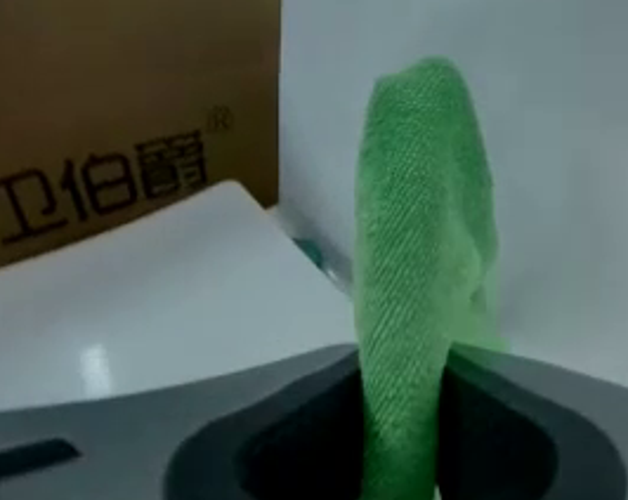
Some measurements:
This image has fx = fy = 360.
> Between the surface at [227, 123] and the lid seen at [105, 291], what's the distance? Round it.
It comes to 0.24 m.
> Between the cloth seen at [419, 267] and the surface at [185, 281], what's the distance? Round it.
It comes to 0.22 m.
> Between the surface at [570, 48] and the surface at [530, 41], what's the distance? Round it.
It comes to 0.02 m.
